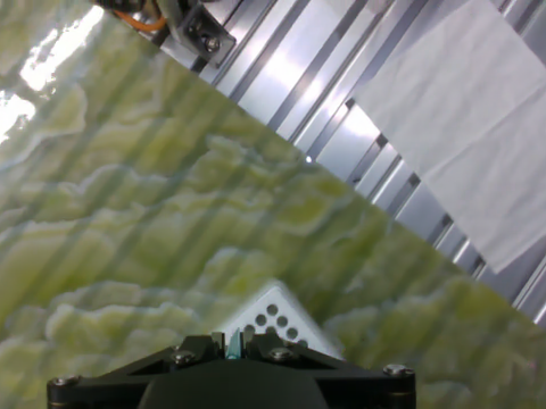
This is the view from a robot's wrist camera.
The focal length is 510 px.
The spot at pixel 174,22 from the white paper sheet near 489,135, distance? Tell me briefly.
approx 26.6 cm
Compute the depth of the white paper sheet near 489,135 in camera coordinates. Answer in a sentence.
That's 42.9 cm.
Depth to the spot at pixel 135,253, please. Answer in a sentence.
It's roughly 40.8 cm from the lens.
